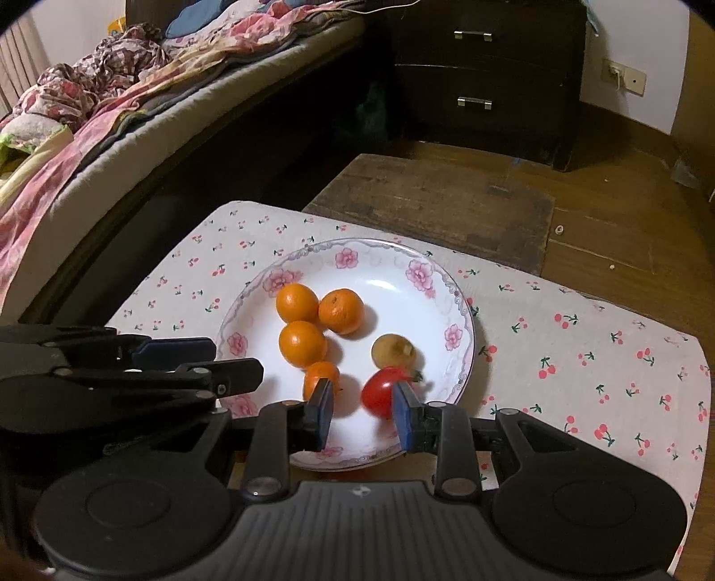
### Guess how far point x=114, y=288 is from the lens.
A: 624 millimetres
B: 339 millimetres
B

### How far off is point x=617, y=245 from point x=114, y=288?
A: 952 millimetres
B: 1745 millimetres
A

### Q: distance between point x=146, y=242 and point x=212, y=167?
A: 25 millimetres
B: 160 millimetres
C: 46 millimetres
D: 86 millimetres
B

